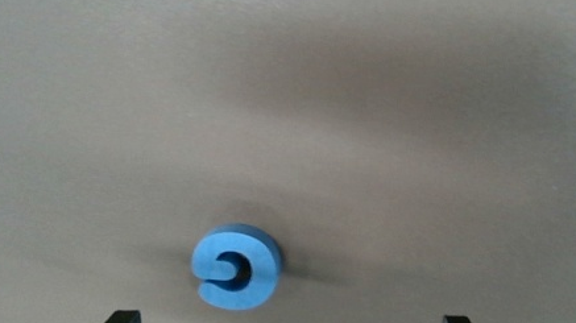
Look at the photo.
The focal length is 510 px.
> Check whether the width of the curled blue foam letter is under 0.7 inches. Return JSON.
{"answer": false}
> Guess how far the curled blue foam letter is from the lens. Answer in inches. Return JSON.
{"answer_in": 7.6}
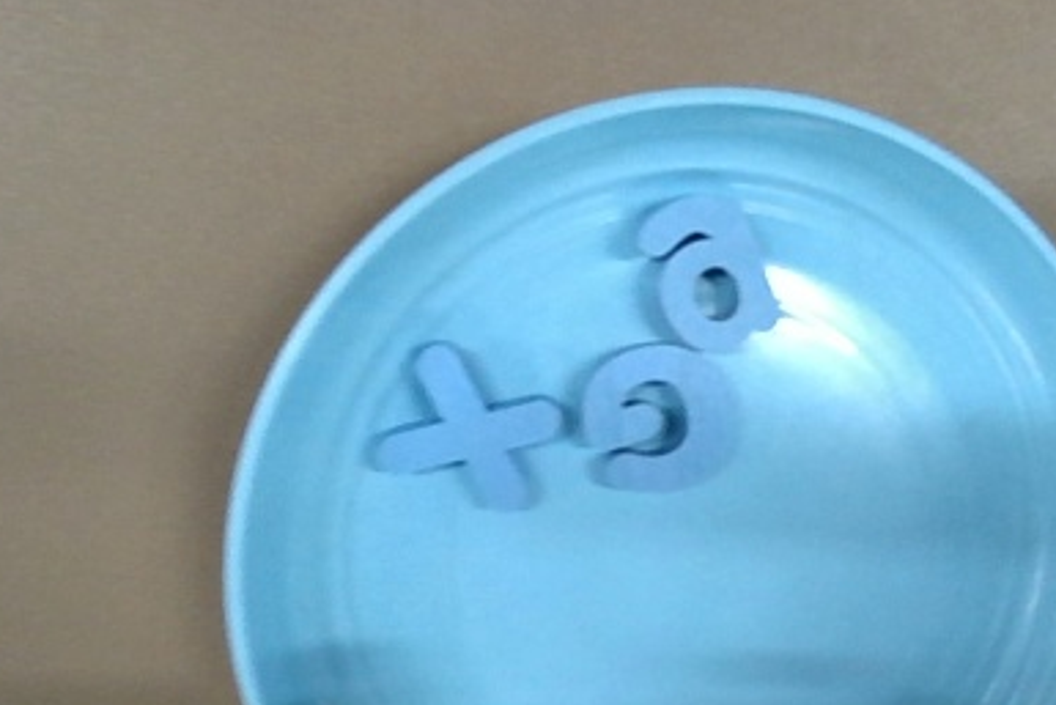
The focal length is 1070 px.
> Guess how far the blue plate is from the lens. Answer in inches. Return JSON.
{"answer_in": 9.9}
